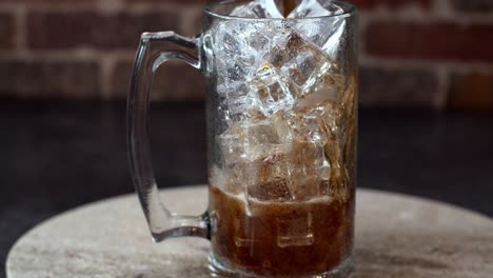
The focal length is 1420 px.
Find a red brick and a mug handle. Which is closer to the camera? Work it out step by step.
Red brick: pixel (94, 30), depth ≈ 172.3 cm
Mug handle: pixel (141, 133), depth ≈ 96.6 cm
Compare the depths: 96.6 < 172.3
Closer: mug handle
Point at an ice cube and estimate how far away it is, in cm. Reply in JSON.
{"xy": [298, 60], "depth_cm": 90.7}
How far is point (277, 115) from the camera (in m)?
0.907
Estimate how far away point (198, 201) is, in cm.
111.6
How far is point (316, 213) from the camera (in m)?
0.919
